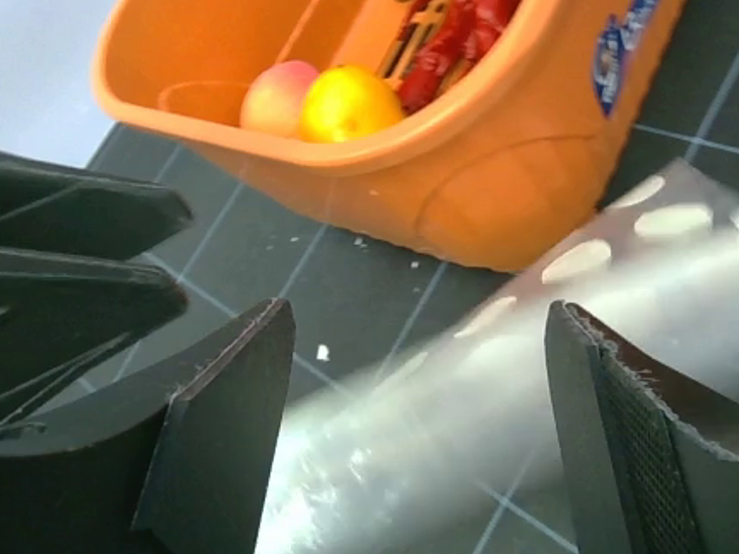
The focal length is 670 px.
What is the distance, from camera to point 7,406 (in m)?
0.169

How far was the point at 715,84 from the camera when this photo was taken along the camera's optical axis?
1.148 ft

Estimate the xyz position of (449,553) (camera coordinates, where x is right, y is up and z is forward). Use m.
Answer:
(0.040, -0.137, 0.337)

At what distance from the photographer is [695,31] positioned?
14.51 inches

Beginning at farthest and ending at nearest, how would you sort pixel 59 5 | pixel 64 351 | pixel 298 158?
pixel 59 5, pixel 298 158, pixel 64 351

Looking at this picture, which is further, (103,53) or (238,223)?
(238,223)

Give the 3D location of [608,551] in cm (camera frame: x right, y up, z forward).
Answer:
(3.5, -4.0, 9.6)

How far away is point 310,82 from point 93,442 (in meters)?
0.359

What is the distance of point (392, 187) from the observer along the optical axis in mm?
264

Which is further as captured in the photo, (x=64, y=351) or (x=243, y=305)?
(x=243, y=305)

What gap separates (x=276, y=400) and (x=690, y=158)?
293 mm

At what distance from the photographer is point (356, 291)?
17.02 inches

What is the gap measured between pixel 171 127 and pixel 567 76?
0.173 metres

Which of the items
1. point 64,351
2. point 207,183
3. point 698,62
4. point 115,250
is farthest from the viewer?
point 207,183

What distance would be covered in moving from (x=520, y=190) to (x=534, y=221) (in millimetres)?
29

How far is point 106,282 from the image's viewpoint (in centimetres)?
15.8

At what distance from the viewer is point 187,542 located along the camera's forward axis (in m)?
0.092

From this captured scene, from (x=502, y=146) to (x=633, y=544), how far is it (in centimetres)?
19.3

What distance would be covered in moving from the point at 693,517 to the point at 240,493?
0.074 m

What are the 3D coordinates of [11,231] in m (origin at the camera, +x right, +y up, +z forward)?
(-0.094, 0.012, 0.184)

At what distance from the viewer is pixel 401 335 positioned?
40.1 cm

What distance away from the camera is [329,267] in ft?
1.485

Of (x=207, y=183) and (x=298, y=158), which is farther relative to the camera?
(x=207, y=183)
